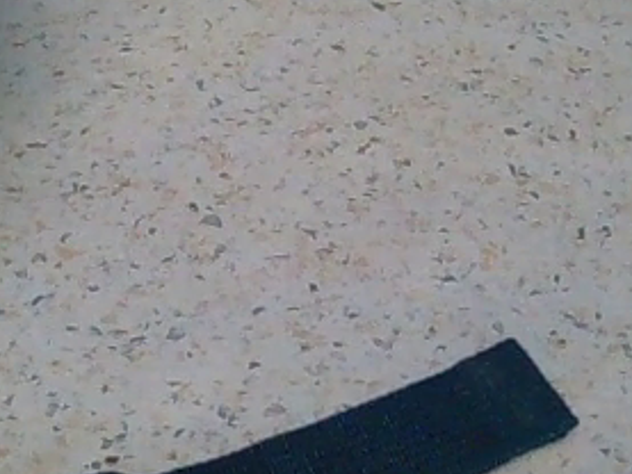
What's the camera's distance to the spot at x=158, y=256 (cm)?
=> 22 cm, roughly.
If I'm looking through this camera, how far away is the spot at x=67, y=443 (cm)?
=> I'd say 18 cm.
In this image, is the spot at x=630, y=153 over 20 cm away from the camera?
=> Yes.
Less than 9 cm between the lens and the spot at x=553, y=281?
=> No.
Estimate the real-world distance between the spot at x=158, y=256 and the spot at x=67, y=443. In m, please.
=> Looks like 0.05 m.
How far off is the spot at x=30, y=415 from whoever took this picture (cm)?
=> Estimated at 18 cm.
